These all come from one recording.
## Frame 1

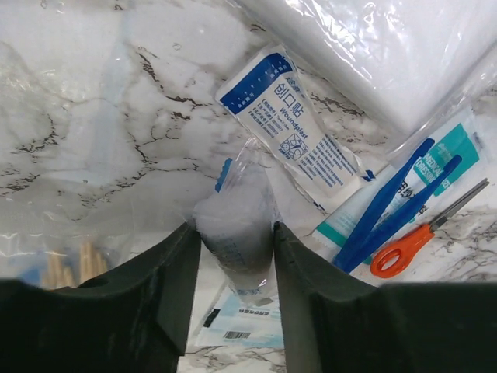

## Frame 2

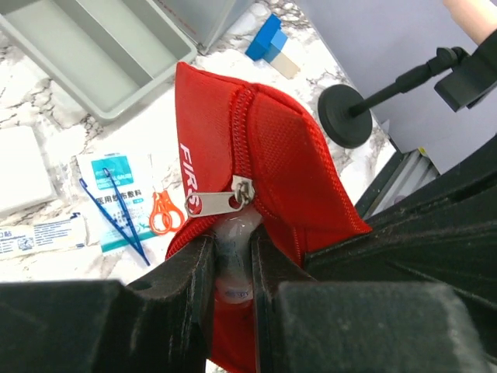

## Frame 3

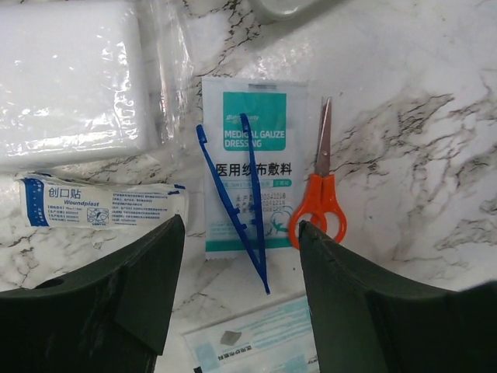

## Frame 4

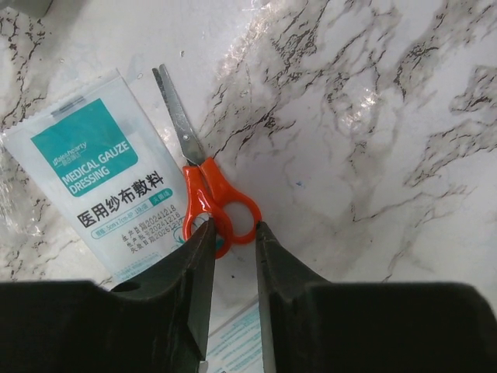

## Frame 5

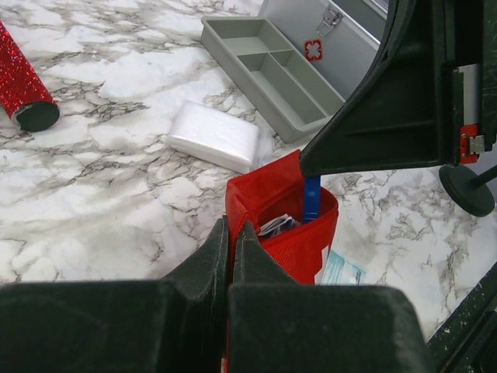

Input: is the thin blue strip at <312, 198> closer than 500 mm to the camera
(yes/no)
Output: yes
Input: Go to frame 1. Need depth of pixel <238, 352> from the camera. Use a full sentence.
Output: The estimated depth of pixel <238, 352> from the camera is 227 mm.
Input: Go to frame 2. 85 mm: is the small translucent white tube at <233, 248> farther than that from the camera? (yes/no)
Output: yes
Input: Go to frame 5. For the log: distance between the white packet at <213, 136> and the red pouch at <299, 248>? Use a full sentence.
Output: The actual distance between the white packet at <213, 136> and the red pouch at <299, 248> is close to 195 mm.
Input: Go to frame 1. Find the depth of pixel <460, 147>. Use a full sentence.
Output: The z-distance from the camera to pixel <460, 147> is 165 mm.
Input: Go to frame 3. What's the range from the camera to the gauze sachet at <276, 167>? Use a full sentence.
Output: Relative to the camera, the gauze sachet at <276, 167> sits at a depth of 178 mm.
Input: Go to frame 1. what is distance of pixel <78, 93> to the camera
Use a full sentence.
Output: Measured from the camera, pixel <78, 93> is 109 mm away.
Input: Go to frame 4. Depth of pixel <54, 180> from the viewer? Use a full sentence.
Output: Measured from the camera, pixel <54, 180> is 140 mm away.
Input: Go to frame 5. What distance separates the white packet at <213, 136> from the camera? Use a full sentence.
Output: The camera sees the white packet at <213, 136> at a depth of 338 mm.
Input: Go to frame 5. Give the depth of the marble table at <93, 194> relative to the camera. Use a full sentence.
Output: The marble table at <93, 194> has a depth from the camera of 273 mm.
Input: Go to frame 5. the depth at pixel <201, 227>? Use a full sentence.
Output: Measured from the camera, pixel <201, 227> is 298 mm away.
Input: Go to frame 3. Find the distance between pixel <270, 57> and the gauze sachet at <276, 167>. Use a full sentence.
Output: The distance of pixel <270, 57> from the gauze sachet at <276, 167> is about 61 mm.
